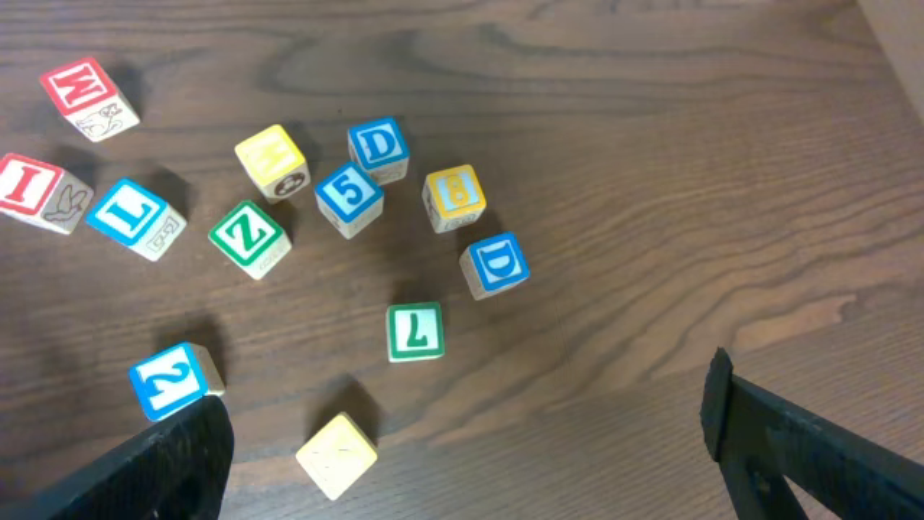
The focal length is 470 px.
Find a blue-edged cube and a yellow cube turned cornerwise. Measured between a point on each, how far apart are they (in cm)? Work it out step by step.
Blue-edged cube: pixel (495, 267), depth ≈ 28.3 cm
Yellow cube turned cornerwise: pixel (335, 455), depth ≈ 23.9 cm
Offset across the image ≈ 12.8 cm
Depth offset = 28.3 - 23.9 = 4.4 cm
Total distance = sqrt(offset across the image^2 + depth offset^2) = sqrt(12.8^2 + 4.4^2) = 13.5 cm
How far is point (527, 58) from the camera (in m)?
0.368
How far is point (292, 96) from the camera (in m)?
0.321
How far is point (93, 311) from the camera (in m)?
0.262
